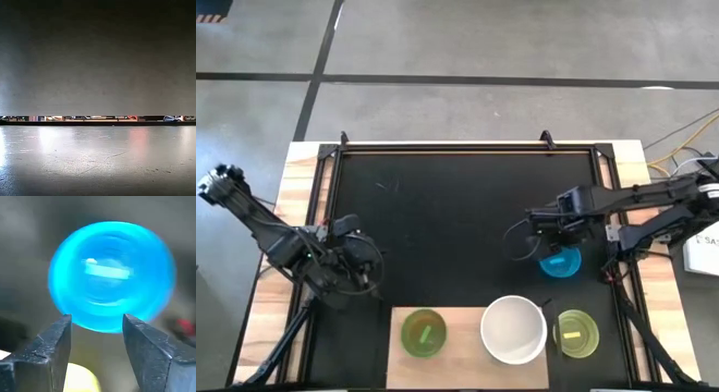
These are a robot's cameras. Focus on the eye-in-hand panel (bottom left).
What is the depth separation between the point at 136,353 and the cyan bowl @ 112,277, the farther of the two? 132 mm.
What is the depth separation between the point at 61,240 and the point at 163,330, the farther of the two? 62 mm.
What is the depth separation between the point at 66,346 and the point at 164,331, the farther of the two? 181 mm.
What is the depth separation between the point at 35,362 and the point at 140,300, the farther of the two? 167 mm.
